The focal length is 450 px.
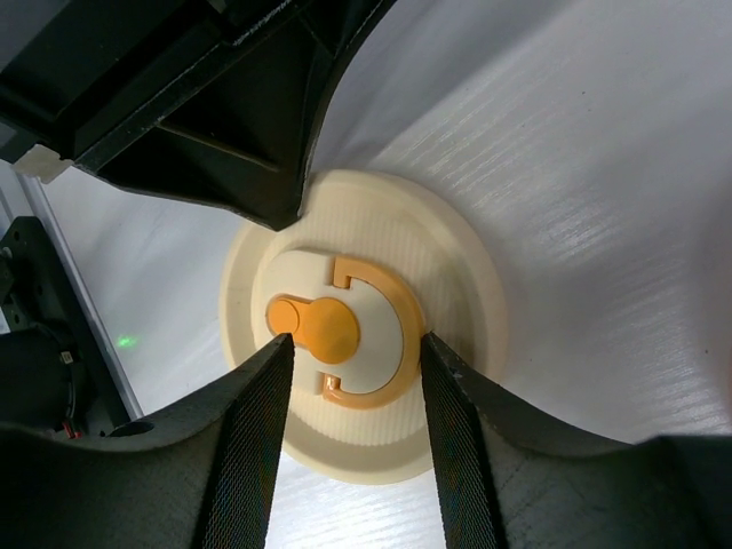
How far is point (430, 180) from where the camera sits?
0.508 ft

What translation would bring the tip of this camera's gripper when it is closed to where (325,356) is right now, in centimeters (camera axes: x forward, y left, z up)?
(1.8, 1.1, -0.9)

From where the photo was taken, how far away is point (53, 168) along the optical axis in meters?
0.08

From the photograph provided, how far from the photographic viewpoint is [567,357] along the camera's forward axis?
0.458 feet

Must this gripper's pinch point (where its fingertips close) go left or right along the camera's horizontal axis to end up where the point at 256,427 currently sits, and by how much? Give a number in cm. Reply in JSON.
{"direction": "left", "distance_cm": 1.9}

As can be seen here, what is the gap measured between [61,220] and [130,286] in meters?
0.08

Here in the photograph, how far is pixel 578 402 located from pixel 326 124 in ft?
0.43

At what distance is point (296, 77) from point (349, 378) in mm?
105

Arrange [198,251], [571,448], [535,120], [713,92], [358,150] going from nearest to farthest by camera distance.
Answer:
[571,448], [713,92], [535,120], [358,150], [198,251]

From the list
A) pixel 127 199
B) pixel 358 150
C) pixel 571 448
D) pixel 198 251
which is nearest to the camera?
pixel 571 448

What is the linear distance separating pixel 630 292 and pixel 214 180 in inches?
4.95

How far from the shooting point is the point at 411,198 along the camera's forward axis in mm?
142

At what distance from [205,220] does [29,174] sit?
130 mm

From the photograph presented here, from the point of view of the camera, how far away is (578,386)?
5.47 inches

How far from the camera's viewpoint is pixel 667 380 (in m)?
0.13

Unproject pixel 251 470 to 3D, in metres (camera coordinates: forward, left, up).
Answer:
(0.090, 0.023, -0.039)

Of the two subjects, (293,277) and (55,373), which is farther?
(55,373)

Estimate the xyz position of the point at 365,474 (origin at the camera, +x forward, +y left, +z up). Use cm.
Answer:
(16.6, 0.0, -7.3)

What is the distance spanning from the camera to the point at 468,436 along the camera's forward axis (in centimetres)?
8.4

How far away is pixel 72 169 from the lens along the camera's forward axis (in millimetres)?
265

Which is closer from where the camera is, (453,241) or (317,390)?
(453,241)

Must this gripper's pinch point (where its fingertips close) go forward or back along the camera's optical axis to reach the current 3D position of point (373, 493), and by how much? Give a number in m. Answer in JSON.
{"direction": "forward", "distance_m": 0.034}

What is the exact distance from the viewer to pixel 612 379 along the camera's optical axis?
13.4 cm

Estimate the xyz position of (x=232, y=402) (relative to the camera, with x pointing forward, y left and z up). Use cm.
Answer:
(8.7, 2.6, -2.4)

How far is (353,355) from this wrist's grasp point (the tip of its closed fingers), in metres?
0.02

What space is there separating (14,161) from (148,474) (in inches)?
2.63

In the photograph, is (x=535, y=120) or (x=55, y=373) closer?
(x=535, y=120)
